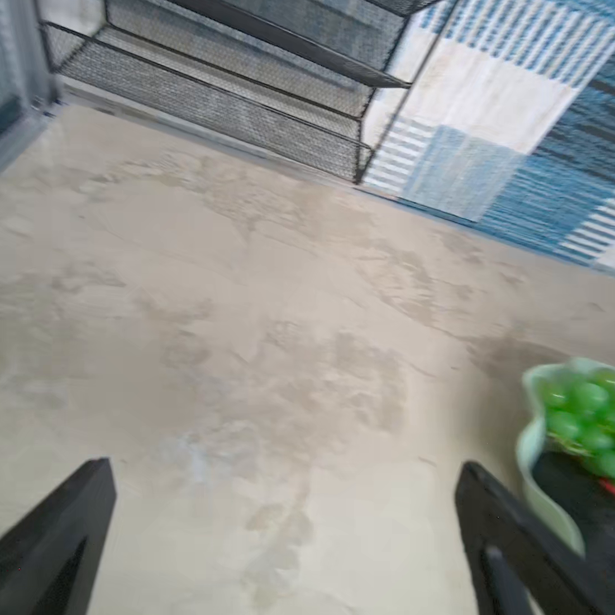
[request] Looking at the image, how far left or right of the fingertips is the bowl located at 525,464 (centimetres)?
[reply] right by 18.4 cm
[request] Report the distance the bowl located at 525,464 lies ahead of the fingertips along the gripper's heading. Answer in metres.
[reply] approx. 0.126 m
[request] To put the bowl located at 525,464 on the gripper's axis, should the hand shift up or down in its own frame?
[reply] down
